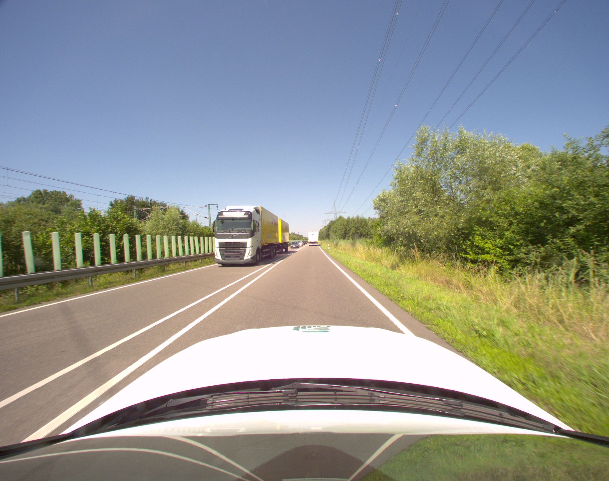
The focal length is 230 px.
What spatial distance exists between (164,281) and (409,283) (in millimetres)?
9322

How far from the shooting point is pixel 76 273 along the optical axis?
7.55 metres

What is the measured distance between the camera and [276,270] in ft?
38.4

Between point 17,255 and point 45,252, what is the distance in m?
1.06

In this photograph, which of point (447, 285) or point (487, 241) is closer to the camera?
point (447, 285)

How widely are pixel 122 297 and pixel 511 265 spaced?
39.5ft

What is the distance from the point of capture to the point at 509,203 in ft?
25.5

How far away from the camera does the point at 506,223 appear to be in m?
7.58

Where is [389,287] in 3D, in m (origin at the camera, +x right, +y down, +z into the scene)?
(2.39, 1.42, 6.79)

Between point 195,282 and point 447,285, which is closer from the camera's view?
point 447,285

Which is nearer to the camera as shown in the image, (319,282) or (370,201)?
(319,282)

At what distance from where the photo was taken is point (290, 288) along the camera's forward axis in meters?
7.14

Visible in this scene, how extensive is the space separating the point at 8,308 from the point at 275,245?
18607 mm

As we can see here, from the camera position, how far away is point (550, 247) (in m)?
6.10

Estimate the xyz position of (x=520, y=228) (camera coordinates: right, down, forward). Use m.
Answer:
(6.46, -0.32, 6.94)

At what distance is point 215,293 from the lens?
6841 mm

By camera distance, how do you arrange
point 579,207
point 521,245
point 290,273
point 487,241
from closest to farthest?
1. point 579,207
2. point 521,245
3. point 487,241
4. point 290,273

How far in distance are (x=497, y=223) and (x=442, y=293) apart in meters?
3.91

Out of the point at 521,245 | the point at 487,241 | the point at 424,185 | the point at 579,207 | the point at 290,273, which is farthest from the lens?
the point at 424,185

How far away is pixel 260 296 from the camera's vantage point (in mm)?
6317

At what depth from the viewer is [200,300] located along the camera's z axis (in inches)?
234

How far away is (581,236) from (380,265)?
7.81m

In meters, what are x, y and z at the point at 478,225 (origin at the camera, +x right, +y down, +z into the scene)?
(6.68, -0.54, 8.98)
